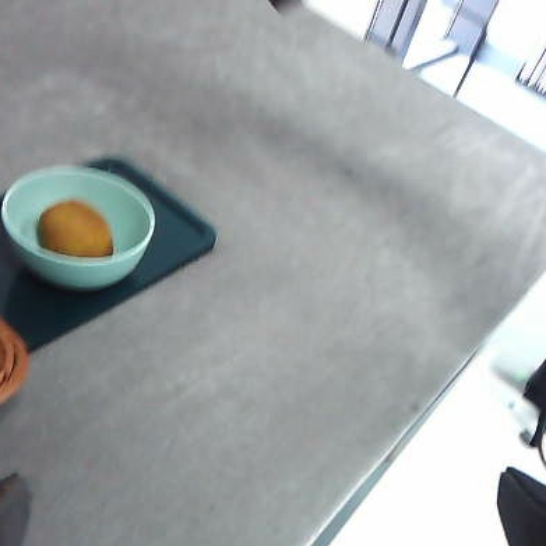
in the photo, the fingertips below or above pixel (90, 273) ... below
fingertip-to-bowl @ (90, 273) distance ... 0.429 m
